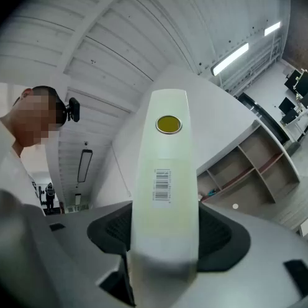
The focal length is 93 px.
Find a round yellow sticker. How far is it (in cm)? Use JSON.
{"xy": [169, 124], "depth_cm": 10.1}
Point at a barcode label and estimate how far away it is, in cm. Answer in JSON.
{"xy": [162, 184], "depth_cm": 8.1}
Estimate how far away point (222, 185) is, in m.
0.785
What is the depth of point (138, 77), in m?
1.292
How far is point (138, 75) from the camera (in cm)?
124.8
